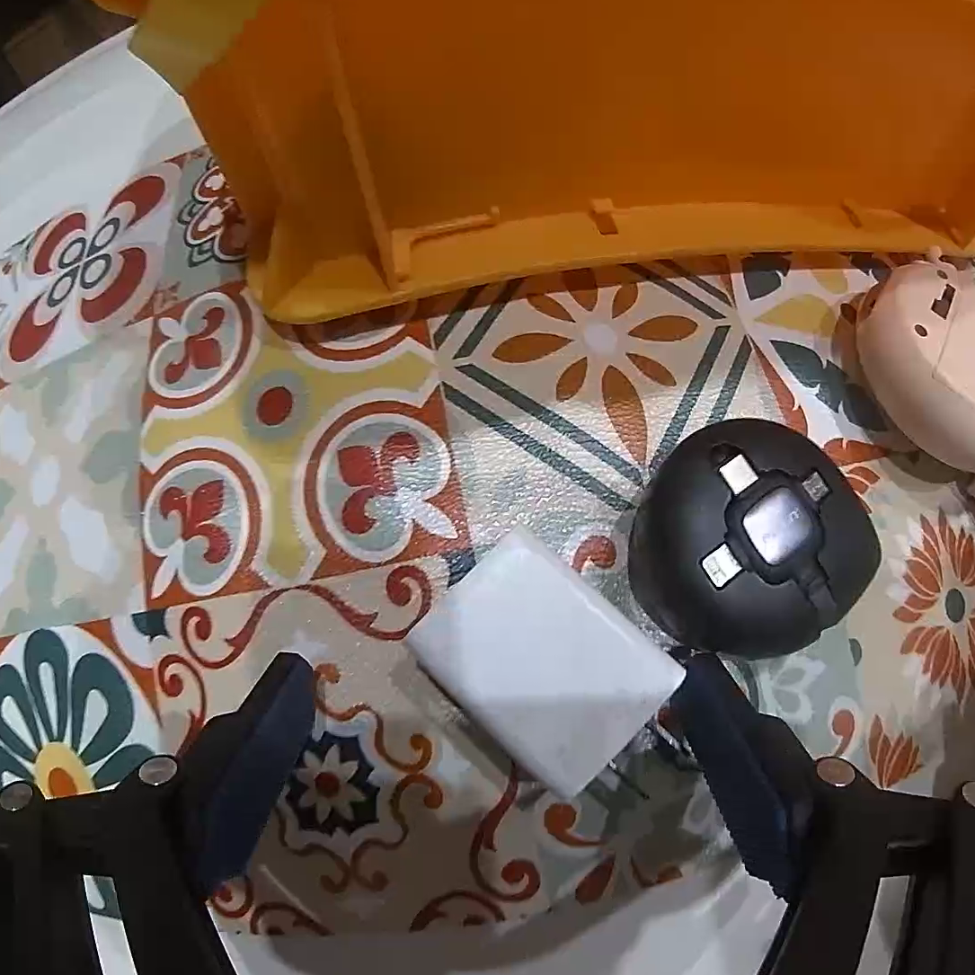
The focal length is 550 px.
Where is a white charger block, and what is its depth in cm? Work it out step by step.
Pixel: (523, 643)
Edges: (457, 584), (628, 741)
Apparent span = √((628 − 457)² + (741 − 584)²) = 232 px
Real span ≈ 4.5 cm
Distance from the camera = focal length × real span ÷ apparent span = 550 × 4.5 ÷ 232 = 10.7 cm
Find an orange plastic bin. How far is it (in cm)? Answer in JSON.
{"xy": [443, 96], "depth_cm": 8.9}
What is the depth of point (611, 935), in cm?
10.5
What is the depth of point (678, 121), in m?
0.104
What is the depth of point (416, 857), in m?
0.112
